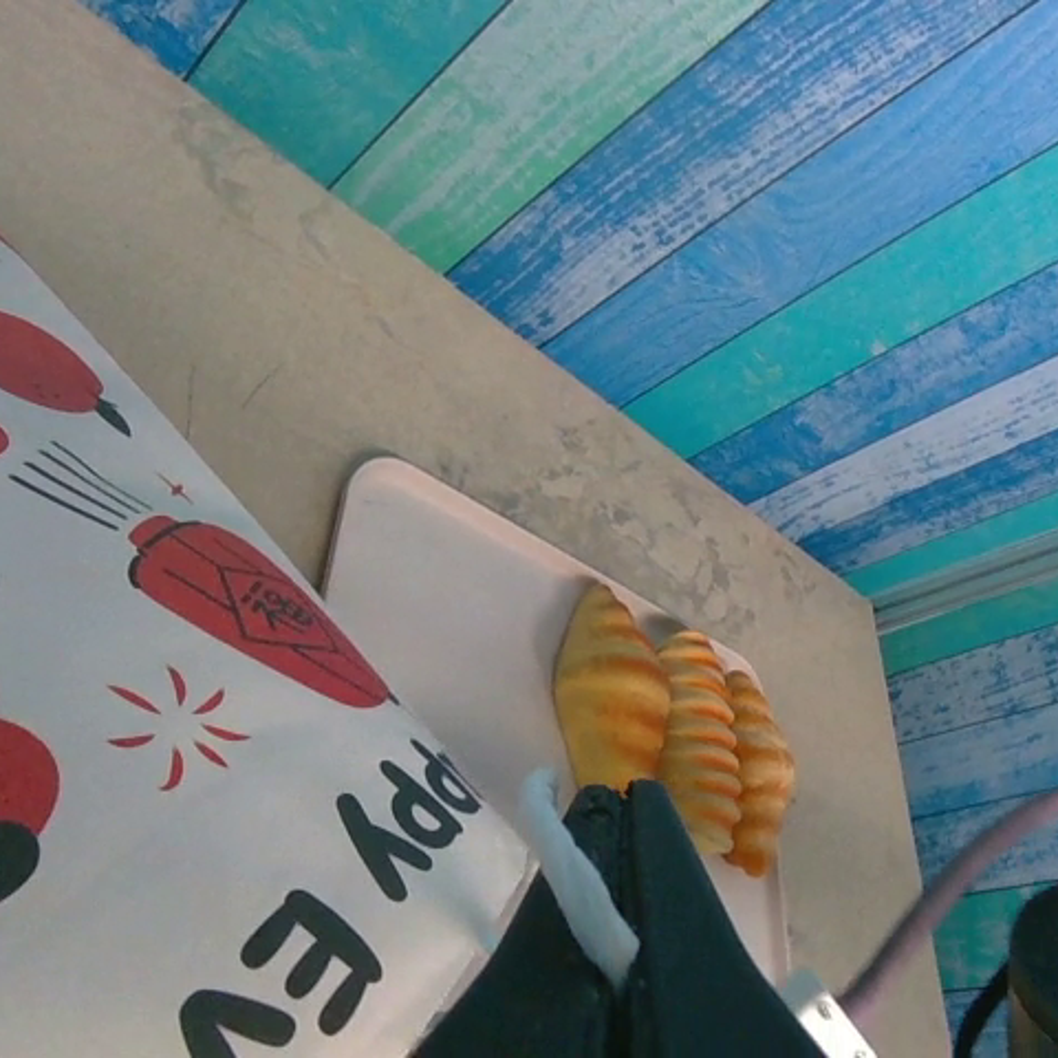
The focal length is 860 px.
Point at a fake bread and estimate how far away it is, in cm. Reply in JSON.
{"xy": [607, 684], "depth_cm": 48.8}
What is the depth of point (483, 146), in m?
0.53
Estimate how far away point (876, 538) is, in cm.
90.3
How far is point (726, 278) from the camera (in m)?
0.62
